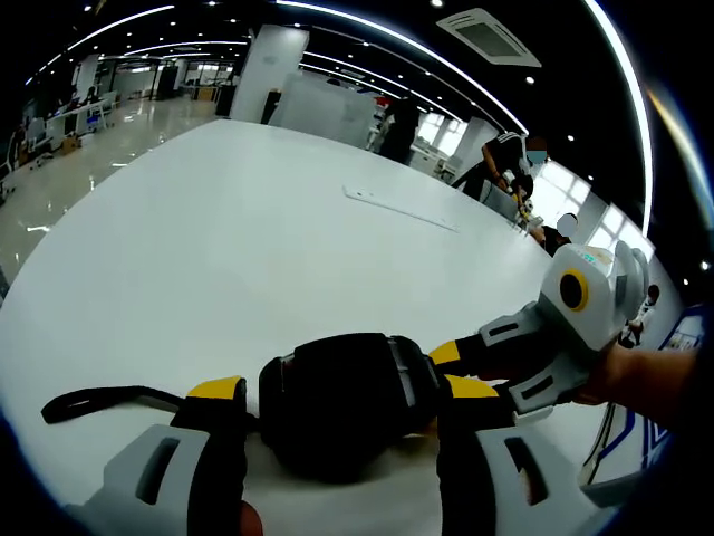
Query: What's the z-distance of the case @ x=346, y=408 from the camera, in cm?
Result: 6.8 centimeters.
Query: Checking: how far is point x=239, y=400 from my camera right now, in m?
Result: 0.080 meters.
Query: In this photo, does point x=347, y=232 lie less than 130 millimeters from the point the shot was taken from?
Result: No.
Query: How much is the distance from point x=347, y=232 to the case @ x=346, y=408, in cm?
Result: 27.9 centimeters.
